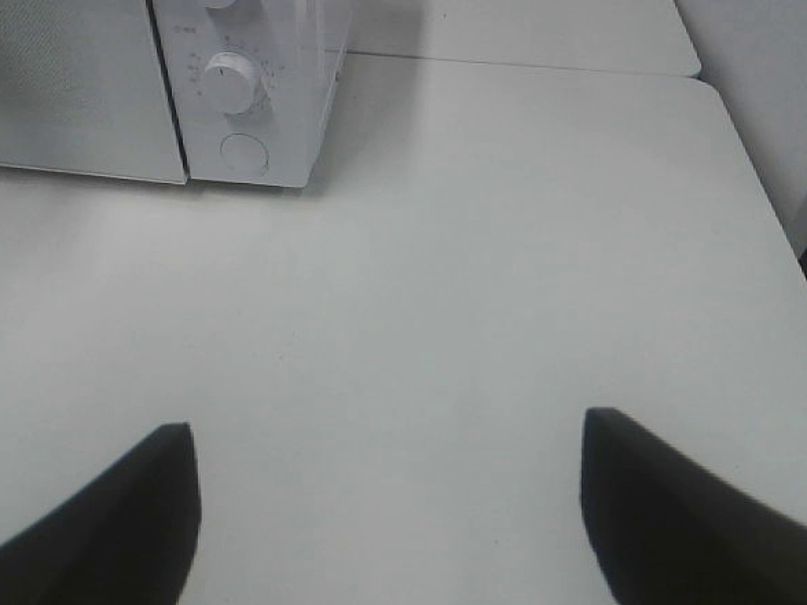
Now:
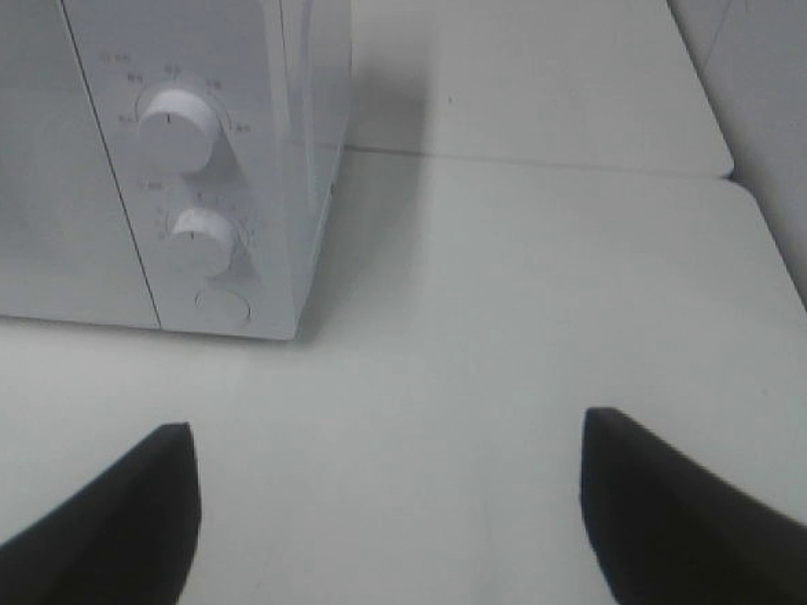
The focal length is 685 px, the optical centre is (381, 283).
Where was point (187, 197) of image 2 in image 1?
[217, 40]
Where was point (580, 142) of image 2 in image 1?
[563, 49]
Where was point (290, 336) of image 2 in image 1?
[302, 185]
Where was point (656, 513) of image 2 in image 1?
on the gripper
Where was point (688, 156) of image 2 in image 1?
[660, 61]
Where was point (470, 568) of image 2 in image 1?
[456, 355]
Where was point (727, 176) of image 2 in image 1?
[695, 76]
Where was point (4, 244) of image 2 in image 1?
[57, 92]
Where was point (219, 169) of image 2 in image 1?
[245, 10]
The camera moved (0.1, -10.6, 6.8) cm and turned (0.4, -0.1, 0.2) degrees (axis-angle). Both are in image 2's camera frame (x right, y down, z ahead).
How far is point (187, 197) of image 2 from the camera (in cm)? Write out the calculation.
In image 1: (217, 40)
Lens distortion: small
With the camera's turn undone = (217, 40) rotated by (-0.4, 0.1, -0.2) degrees = (218, 46)
Shift in y = 46 - 197 = -151 px
Pixels from centre = 46 - 283 = -237 px
Depth = (focal length × move down - pixels from centre × move ahead) / shift = (685 × (-10.6) - (-237) × 6.8) / (-151) = (-7261 - (-1611.6)) / (-151) = -5649.4 / (-151) = 37.4 cm
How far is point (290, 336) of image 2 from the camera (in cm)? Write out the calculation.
In image 1: (302, 185)
Lens distortion: small
With the camera's turn undone = (302, 185) rotated by (-0.4, 0.1, -0.2) degrees = (303, 190)
Shift in y = 190 - 336 = -146 px
Pixels from centre = 190 - 283 = -93 px
Depth = (focal length × move down - pixels from centre × move ahead) / shift = (685 × (-10.6) - (-93) × 6.8) / (-146) = (-7261 - (-632.4)) / (-146) = -6628.6 / (-146) = 45.4 cm
